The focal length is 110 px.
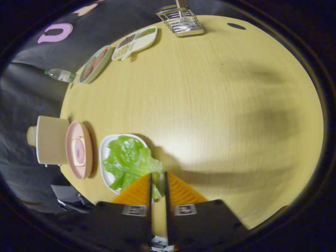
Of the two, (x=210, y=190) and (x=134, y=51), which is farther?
(x=134, y=51)

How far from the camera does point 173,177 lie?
124mm

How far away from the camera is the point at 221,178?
0.13 metres

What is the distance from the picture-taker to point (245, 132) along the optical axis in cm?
12.6

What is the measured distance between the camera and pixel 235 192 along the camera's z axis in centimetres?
11.5

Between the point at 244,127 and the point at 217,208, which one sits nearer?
the point at 217,208

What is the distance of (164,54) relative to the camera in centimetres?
20.3

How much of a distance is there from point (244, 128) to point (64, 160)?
1.975ft

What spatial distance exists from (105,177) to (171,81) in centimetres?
25.8

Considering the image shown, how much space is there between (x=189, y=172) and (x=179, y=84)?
155mm

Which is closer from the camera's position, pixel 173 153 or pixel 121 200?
pixel 121 200

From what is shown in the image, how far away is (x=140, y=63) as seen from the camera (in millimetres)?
229

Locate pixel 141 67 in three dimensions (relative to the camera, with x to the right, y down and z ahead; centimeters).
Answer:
(-5.6, -15.2, 22.3)

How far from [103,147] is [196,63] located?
0.866 feet

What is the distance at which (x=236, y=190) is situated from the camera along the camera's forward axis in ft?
0.38

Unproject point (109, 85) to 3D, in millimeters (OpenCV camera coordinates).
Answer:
(-157, -129, 267)

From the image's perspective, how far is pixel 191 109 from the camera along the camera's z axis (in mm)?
164

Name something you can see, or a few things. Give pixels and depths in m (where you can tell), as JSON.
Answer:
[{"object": "toaster", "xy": [50, 140]}, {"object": "lettuce", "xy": [128, 161], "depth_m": 0.167}]
